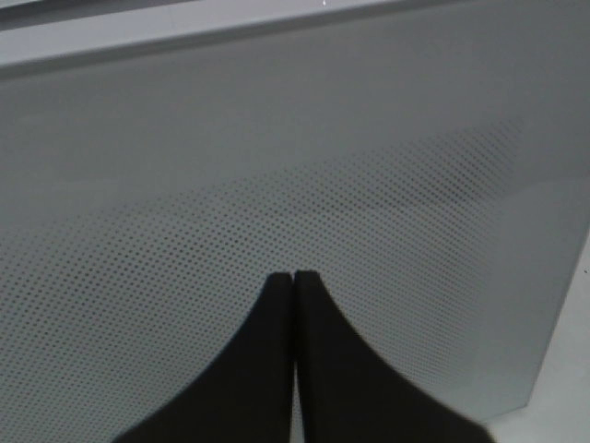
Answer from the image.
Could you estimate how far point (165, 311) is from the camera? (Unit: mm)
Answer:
roughly 184 mm
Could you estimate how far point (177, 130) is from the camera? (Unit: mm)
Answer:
roughly 150 mm
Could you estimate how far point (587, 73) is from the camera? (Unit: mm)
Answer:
roughly 173 mm
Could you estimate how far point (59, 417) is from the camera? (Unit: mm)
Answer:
roughly 195 mm
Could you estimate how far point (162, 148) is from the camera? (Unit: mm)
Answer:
roughly 152 mm
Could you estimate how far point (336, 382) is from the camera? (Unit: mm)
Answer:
roughly 71 mm
